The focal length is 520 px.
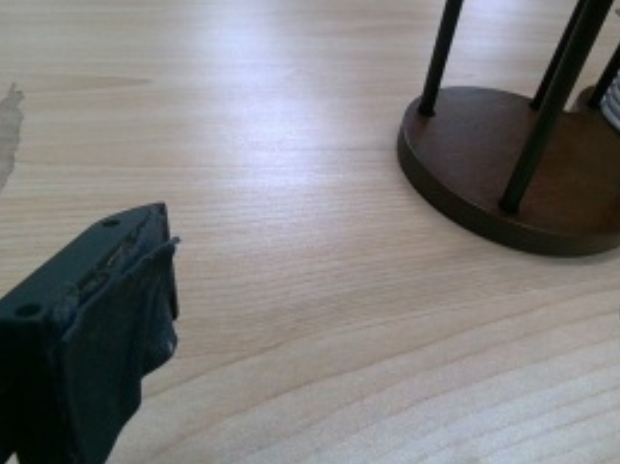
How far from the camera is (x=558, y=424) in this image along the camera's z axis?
0.447ft

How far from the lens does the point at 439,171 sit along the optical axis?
195 millimetres

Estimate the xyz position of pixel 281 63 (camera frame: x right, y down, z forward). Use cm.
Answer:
(-1.4, -8.7, 26.7)

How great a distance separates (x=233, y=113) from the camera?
8.93 inches

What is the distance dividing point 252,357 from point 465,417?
0.058m

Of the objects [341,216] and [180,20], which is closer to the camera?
[341,216]

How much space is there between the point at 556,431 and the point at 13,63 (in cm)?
25.0

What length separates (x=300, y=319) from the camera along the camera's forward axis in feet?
0.498

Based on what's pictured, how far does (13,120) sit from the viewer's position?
0.202m

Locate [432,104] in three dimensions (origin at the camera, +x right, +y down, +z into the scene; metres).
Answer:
(0.054, -0.056, 0.223)

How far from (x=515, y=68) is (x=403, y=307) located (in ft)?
0.720

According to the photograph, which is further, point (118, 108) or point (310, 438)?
point (118, 108)

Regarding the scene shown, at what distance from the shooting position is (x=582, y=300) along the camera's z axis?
6.77 inches

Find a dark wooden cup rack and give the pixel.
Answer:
(511, 175)

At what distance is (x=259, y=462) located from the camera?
0.121 meters

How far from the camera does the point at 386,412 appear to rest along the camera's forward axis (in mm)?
133

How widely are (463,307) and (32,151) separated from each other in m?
0.158

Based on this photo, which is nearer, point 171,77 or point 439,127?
point 439,127
